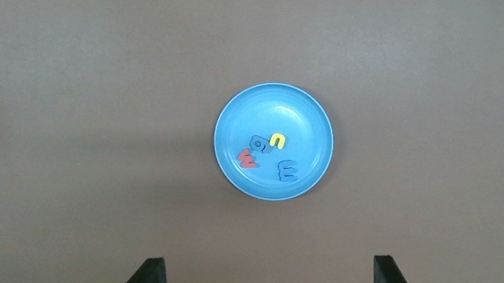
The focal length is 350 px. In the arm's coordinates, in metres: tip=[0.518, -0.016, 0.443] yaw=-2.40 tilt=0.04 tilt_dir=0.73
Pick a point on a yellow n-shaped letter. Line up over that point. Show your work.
Yellow n-shaped letter: at (278, 138)
Going straight down, the gripper lands at: (295, 138)
Offset right in the image ≈ -0.028 m
Offset up in the image ≈ 0.000 m
Image right, in the arm's axes = (cos(yaw), sin(yaw)) = (cos(-2.40), sin(-2.40)) = (-0.737, -0.675)
Image up, in the arm's axes = (-sin(yaw), cos(yaw)) = (0.675, -0.737)
Move = offset right × image right + offset up × image up = -0.028 × (-0.737, -0.675) + 0.000 × (0.675, -0.737) = (0.021, 0.019) m
Target = tip + move = (0.518, -0.016) + (0.021, 0.019) = (0.539, 0.003) m
Distance to move = √(0.021² + 0.019²) = 0.028 m
Already lined up (within 0.02 m)? 0.028 ≥ 0.02, so no
